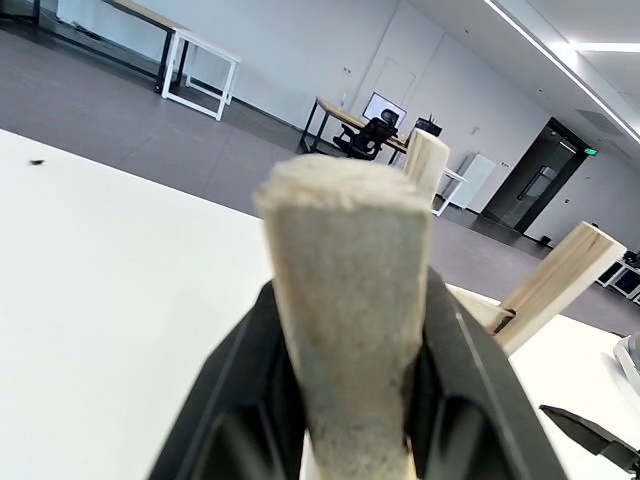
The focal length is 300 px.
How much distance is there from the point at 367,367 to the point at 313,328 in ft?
0.044

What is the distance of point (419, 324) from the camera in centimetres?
5.8

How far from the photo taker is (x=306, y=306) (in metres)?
0.055

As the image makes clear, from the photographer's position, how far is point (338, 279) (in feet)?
0.177

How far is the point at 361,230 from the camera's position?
0.052 metres

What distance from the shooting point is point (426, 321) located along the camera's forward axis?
2.36 inches

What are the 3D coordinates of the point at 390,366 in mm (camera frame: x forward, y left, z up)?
(59, -12, -22)

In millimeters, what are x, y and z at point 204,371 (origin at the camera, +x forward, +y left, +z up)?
(57, 24, -22)

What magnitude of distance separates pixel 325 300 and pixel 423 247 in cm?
2.0

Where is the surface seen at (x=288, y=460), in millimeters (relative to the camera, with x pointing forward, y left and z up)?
(61, 8, -41)

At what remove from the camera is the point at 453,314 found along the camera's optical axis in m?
0.062

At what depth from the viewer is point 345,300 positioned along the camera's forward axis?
0.180 ft

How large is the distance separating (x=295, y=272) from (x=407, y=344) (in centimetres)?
2.5

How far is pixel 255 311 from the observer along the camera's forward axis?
0.213ft

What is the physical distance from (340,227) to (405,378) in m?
0.033

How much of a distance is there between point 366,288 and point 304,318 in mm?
13

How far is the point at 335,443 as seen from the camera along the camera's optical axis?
67mm

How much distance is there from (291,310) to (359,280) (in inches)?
0.54
